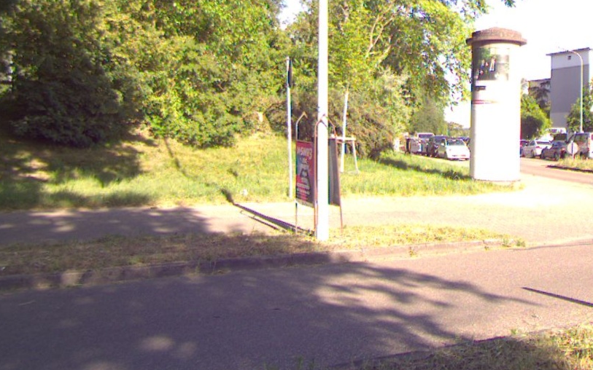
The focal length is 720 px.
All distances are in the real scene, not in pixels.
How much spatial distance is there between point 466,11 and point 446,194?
17.7m

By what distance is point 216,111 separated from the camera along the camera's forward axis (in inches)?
854

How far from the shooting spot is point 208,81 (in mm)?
26417

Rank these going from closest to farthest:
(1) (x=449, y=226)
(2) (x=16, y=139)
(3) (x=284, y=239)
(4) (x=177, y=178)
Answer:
(3) (x=284, y=239), (1) (x=449, y=226), (4) (x=177, y=178), (2) (x=16, y=139)

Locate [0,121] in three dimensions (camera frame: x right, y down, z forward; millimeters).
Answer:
(-7828, -1683, 20385)

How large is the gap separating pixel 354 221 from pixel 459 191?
611 cm

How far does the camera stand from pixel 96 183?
626 inches

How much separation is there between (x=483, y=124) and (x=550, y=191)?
265cm

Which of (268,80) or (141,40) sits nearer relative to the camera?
(141,40)

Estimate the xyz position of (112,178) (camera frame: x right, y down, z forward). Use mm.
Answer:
(-4016, -162, 16714)

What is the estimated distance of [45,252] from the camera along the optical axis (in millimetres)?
8730

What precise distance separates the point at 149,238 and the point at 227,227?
4.33 feet

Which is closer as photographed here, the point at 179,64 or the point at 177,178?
the point at 177,178

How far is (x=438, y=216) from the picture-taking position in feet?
41.1

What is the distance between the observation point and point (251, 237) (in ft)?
31.9

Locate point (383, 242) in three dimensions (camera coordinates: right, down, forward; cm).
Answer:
(118, 73, 963)

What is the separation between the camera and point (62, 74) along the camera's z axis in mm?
19337

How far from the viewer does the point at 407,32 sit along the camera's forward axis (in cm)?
3292

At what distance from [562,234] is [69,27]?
14.0 metres

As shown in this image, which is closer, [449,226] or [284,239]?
[284,239]

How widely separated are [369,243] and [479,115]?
1023cm

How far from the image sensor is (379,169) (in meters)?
20.3

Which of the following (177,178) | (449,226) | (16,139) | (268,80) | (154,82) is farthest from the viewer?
(268,80)
